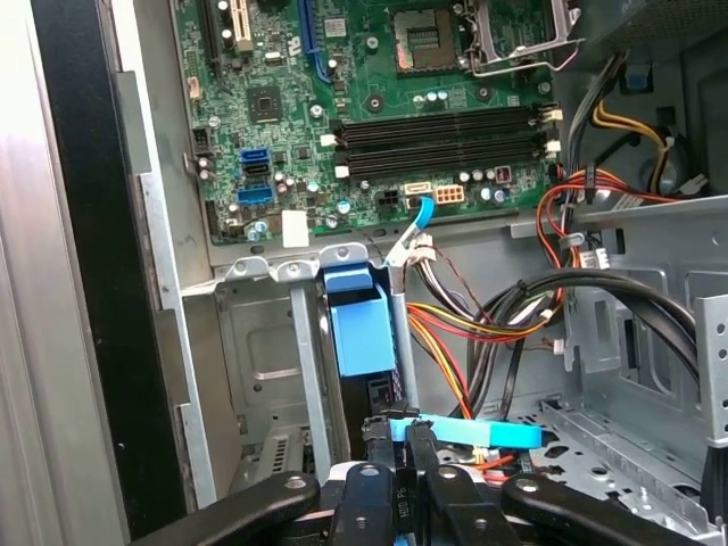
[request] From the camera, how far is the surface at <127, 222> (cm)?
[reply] 13.7 cm
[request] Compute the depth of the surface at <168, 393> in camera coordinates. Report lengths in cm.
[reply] 14.3 cm
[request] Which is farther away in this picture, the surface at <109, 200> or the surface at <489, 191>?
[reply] The surface at <489, 191>
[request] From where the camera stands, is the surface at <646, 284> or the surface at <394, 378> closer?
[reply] The surface at <394, 378>
